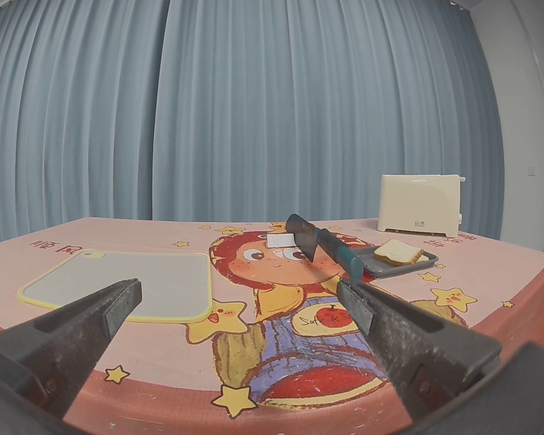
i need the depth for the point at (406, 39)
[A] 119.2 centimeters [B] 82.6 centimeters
[A]
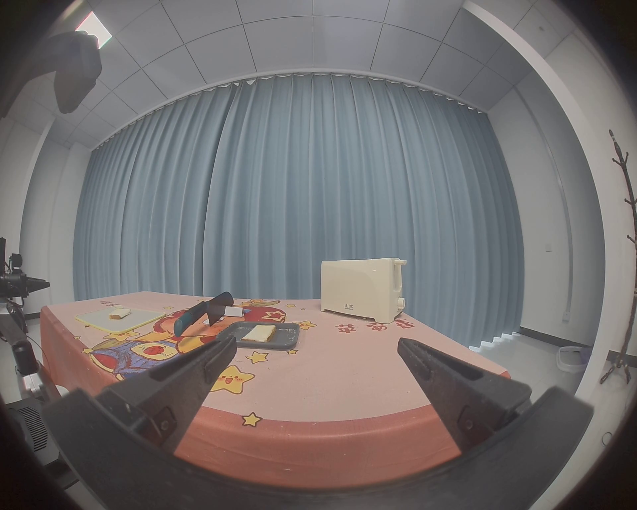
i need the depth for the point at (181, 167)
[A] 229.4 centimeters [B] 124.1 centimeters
[B]
